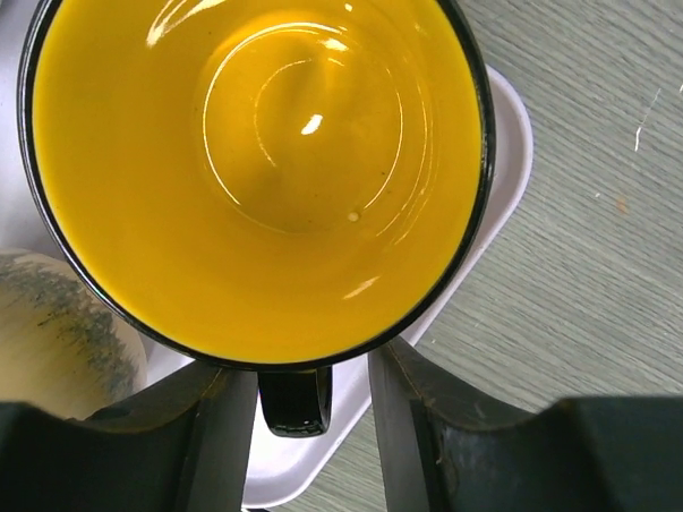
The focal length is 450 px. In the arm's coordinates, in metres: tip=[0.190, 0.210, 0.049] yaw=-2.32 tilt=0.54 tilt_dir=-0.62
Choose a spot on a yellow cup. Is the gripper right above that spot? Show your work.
Yellow cup: at (259, 172)
Spot straight below the gripper: (313, 330)
Gap right in the image ≈ -0.021 m
Gap up in the image ≈ 0.049 m
Image right, in the arm's axes = (cos(yaw), sin(yaw)) = (cos(-2.32), sin(-2.32)) = (-0.681, -0.732)
Image up, in the arm's axes = (-sin(yaw), cos(yaw)) = (0.732, -0.681)
Move = gap right × image right + gap up × image up = -0.021 × (-0.681, -0.732) + 0.049 × (0.732, -0.681) = (0.050, -0.018) m
Target = tip + move = (0.190, 0.210) + (0.050, -0.018) = (0.240, 0.192) m
Distance to move = √(0.050² + (-0.018)²) = 0.053 m
Lined up (within 0.02 m)? 0.053 ≥ 0.02, so no
